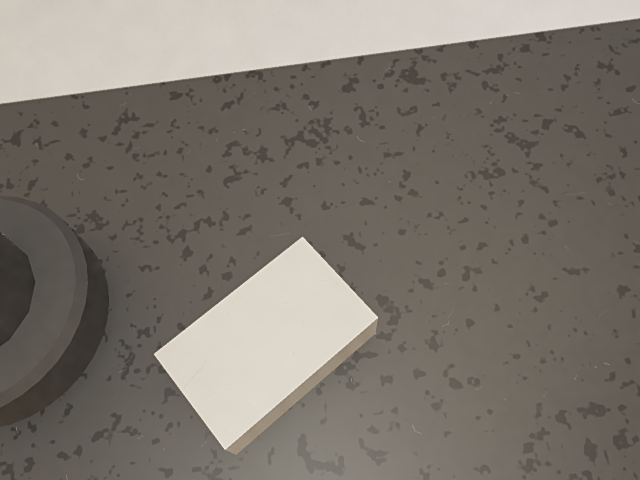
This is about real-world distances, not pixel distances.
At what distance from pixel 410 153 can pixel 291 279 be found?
0.108 meters

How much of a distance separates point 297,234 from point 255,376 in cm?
8.5

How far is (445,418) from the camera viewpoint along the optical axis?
0.896ft

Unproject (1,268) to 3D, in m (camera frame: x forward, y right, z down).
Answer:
(0.244, -0.130, 0.012)

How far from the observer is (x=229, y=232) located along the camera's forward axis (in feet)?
1.035

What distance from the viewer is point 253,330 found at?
10.44 inches

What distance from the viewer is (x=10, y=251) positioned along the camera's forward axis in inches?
10.11

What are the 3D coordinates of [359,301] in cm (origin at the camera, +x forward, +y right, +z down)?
(26.9, 1.8, 2.8)

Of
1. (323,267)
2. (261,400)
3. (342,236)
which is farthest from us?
(342,236)

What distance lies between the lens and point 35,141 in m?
0.344

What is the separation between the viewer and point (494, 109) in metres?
0.340

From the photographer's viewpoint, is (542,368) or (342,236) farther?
(342,236)

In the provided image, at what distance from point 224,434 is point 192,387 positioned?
0.081 ft

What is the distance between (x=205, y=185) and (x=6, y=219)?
99mm

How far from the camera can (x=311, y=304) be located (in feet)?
0.882

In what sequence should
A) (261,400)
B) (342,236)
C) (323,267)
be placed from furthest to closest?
(342,236) > (323,267) > (261,400)

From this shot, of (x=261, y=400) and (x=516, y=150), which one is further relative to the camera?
(x=516, y=150)

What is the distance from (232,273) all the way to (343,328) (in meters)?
0.073

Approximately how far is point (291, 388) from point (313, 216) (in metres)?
0.099

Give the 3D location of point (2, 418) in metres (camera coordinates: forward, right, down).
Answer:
(0.264, -0.141, 0.079)

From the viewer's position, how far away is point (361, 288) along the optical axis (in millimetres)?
300

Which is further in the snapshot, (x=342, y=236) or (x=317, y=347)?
(x=342, y=236)

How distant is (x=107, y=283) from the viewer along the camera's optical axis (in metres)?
0.302
